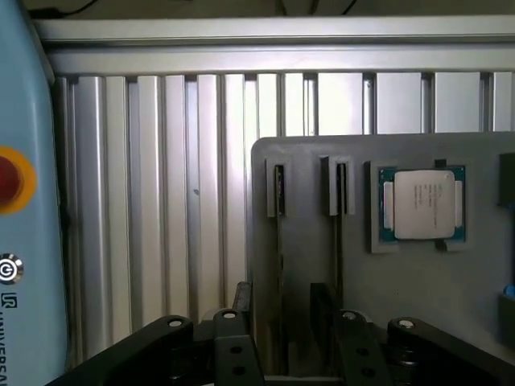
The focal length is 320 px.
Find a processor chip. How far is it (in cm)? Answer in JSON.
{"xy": [422, 202], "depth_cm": 19.2}
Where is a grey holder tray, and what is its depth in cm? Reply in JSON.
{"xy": [306, 185], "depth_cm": 20.5}
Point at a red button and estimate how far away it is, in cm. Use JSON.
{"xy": [17, 178], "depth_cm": 16.8}
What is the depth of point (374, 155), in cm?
20.4
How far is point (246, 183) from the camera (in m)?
0.216
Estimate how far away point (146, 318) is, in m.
0.218
